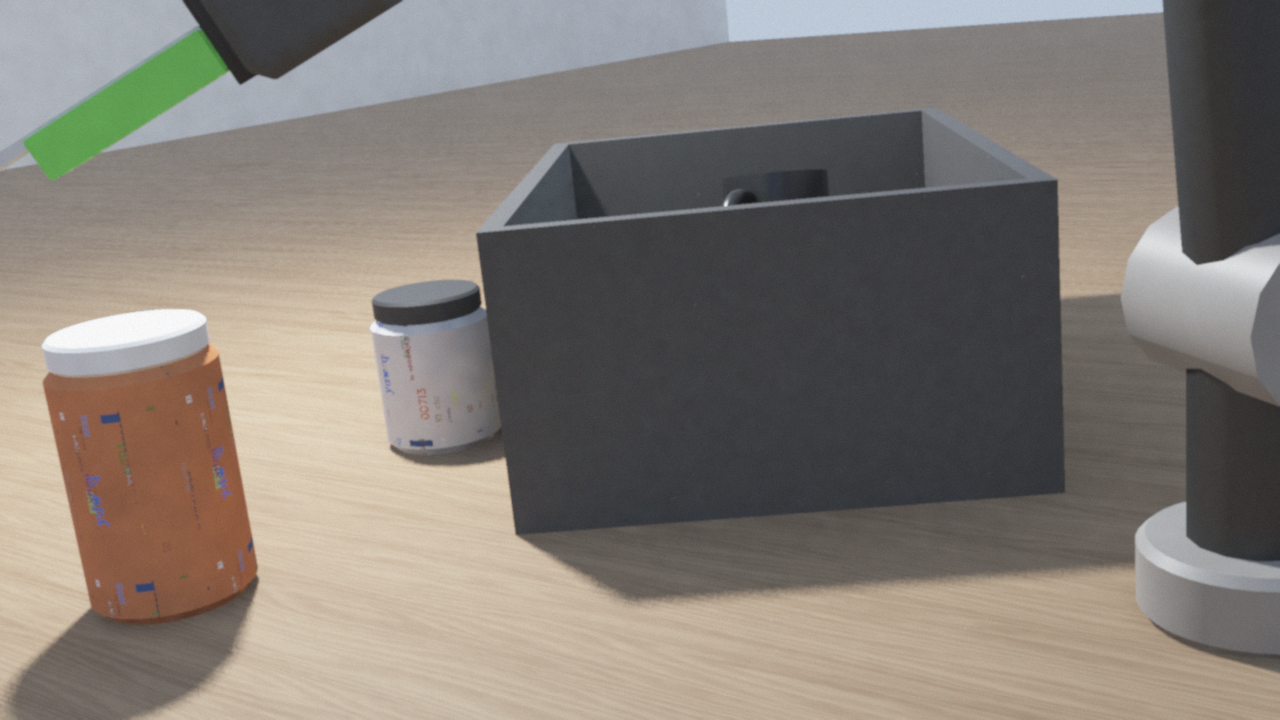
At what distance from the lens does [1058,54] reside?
3.598 meters

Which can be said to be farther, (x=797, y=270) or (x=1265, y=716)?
(x=797, y=270)

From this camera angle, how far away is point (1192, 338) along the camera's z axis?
0.570m

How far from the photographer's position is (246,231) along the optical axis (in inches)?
79.40

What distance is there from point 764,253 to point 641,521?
16.3 centimetres

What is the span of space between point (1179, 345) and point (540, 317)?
0.324 metres

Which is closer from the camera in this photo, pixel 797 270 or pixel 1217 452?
pixel 1217 452

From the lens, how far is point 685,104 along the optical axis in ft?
10.762

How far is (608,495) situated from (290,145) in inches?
105.44

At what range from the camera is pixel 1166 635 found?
60.2cm

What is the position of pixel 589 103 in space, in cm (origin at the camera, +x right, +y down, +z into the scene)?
(-12.7, -64.6, 358.0)

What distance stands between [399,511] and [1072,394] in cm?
43.9

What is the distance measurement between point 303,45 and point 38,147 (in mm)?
87

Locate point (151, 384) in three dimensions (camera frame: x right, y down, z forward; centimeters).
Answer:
(-23.6, 1.2, 68.6)

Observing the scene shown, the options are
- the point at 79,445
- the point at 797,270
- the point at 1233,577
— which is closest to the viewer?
the point at 1233,577

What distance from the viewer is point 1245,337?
0.536 m

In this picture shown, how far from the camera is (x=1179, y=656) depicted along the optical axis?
0.583 m

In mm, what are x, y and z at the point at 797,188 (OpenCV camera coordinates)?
(103, -112, 928)

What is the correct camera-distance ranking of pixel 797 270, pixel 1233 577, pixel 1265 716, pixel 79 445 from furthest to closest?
pixel 797 270
pixel 79 445
pixel 1233 577
pixel 1265 716

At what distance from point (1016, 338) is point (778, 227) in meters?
0.138

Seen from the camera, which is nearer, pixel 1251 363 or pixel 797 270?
pixel 1251 363

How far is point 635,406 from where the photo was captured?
0.764 meters

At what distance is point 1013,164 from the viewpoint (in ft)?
2.579
